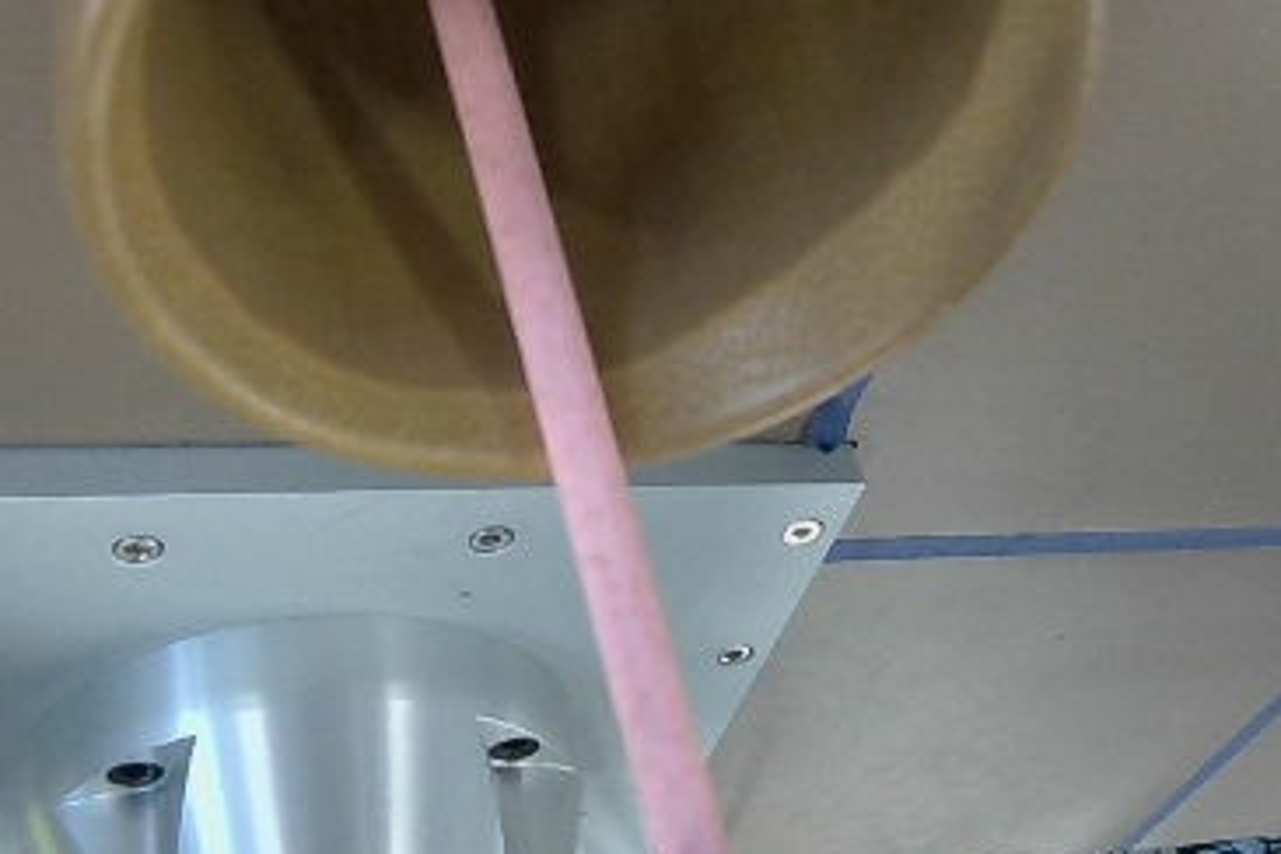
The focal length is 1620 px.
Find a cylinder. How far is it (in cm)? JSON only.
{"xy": [897, 190], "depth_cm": 14.9}
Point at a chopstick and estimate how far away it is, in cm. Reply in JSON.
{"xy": [589, 481], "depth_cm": 15.1}
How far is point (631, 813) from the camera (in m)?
0.528
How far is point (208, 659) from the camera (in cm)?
39.3
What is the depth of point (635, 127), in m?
0.173
